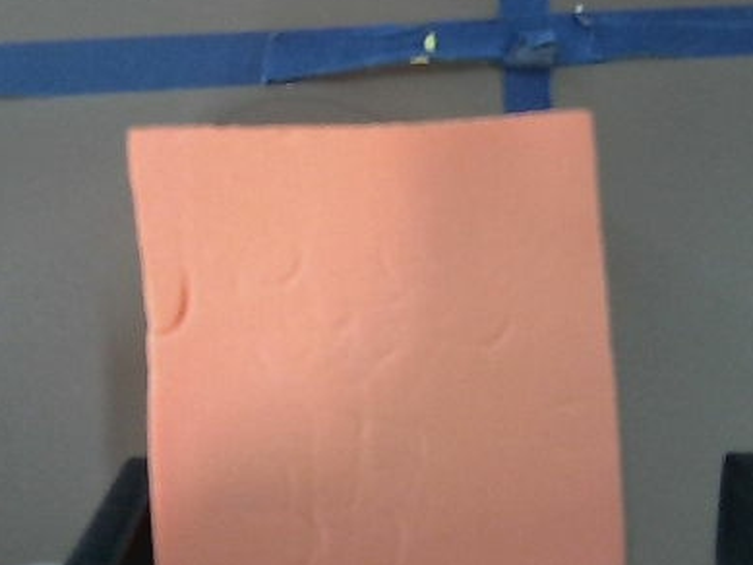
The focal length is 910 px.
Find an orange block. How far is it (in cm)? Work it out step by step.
Pixel: (384, 411)
Edge pixels: (150, 379), (607, 348)
Size in pixels = √((607 − 150)² + (379 − 348)²) = 458 px
Actual size ≈ 6.0 cm
Depth = focal length × actual size ÷ size in pixels = 910 × 6.0 ÷ 458 = 11.9 cm
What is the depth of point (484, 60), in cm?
17.3
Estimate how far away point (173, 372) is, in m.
0.115
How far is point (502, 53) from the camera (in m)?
0.173
